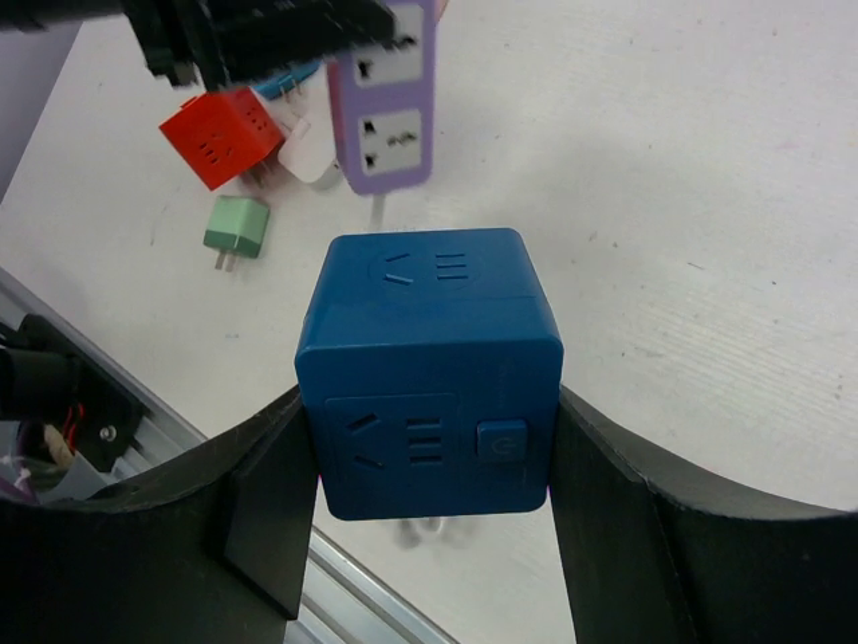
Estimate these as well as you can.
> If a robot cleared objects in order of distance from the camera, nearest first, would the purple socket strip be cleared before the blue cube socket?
no
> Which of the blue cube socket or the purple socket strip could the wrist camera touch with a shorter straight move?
the blue cube socket
